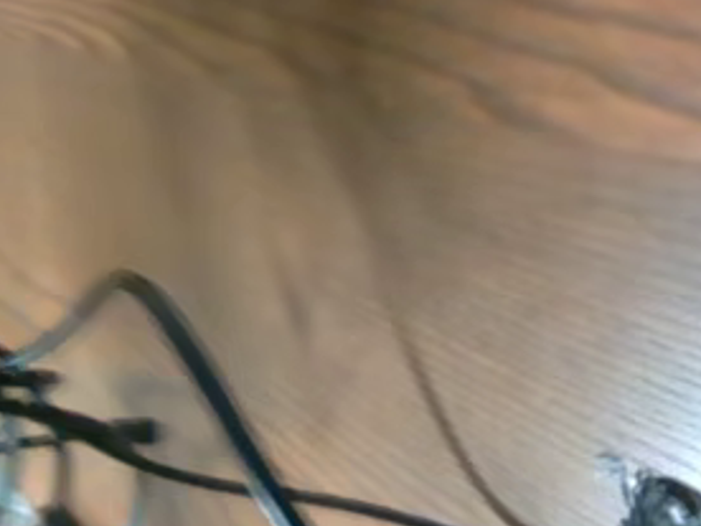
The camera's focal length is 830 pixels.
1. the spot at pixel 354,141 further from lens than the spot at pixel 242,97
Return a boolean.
False
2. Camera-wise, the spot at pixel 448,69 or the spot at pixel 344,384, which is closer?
The spot at pixel 448,69
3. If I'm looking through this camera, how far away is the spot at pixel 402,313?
12.4 inches
